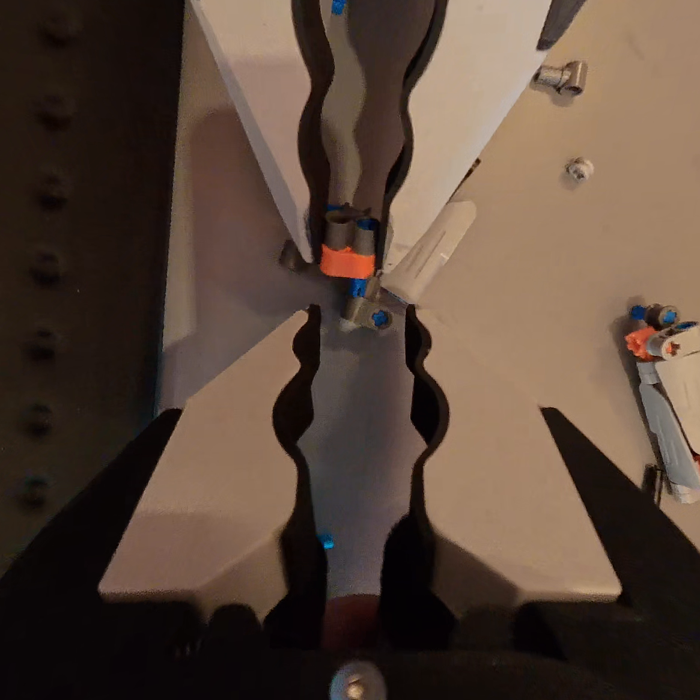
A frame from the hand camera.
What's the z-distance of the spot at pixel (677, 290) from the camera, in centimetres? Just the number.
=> 17.0
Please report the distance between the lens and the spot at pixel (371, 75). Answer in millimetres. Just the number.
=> 161
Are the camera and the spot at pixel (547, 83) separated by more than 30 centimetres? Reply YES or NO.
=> NO
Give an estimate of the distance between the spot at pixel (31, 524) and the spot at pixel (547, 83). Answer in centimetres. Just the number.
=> 21.2
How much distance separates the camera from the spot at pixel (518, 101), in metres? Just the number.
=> 0.164
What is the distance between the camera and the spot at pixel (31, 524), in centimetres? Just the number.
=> 14.3
